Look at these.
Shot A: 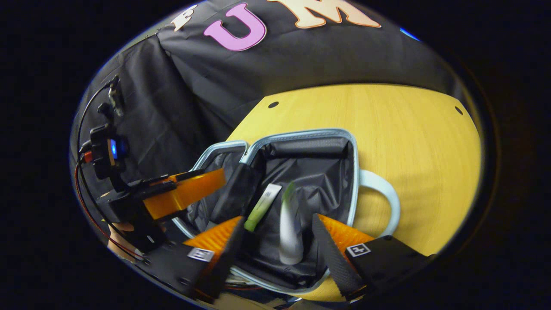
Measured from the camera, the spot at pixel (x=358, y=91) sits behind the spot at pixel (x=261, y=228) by 0.131m.
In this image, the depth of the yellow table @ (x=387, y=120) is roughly 0.282m.
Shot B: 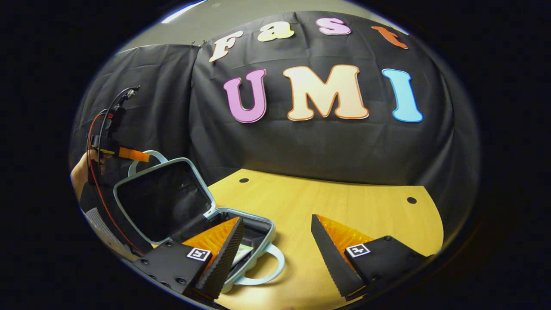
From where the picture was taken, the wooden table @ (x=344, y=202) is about 0.476m away.
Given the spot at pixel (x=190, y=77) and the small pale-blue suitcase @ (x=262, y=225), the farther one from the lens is the spot at pixel (x=190, y=77).
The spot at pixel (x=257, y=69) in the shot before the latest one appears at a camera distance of 0.526m.
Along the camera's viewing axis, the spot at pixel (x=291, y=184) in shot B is 0.683m out.
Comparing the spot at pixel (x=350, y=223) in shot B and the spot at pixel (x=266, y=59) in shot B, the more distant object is the spot at pixel (x=266, y=59) in shot B.
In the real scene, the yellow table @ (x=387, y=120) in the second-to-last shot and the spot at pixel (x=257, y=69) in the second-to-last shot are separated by 0.593m, point to point.
